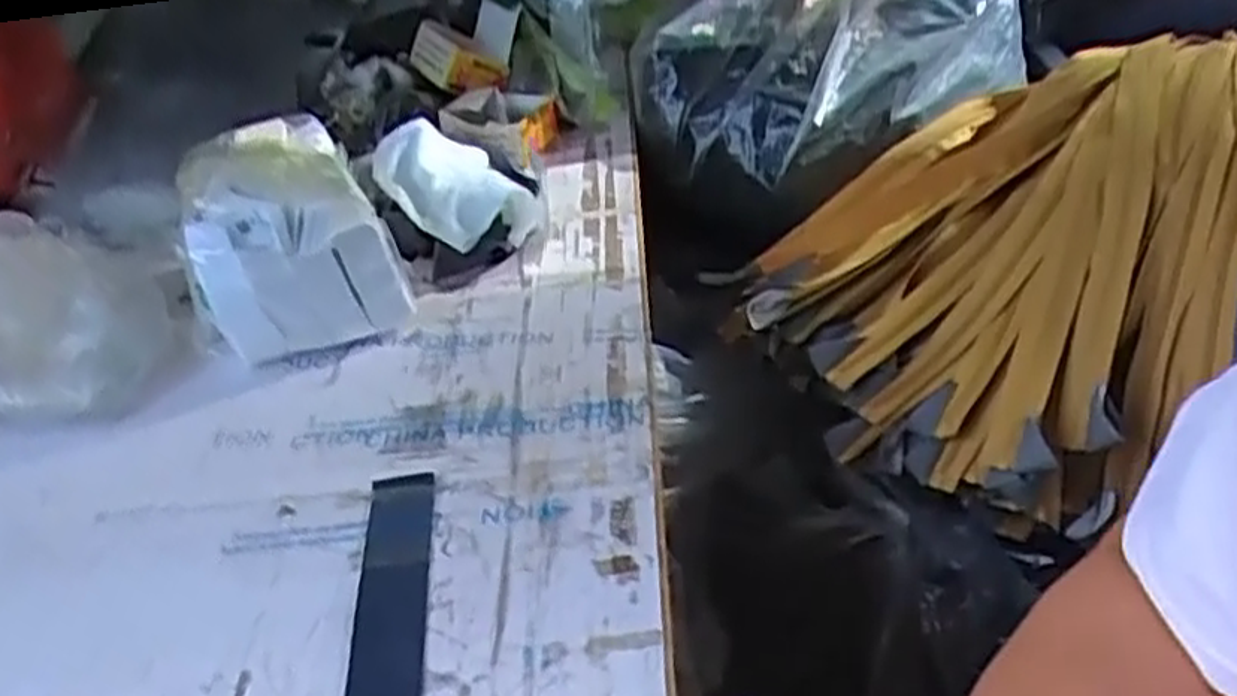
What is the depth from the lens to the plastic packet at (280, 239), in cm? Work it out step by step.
Opposite edges: (246, 124), (315, 350)
True size parallel to the image plane ≈ 17.6 cm
Apparent size = √((315 - 246)² + (350 - 124)²) = 236 px
Focal length ≈ 1060 px
Distance = focal length · true size / apparent size = 1060 · 17.6 / 236 = 79.1 cm
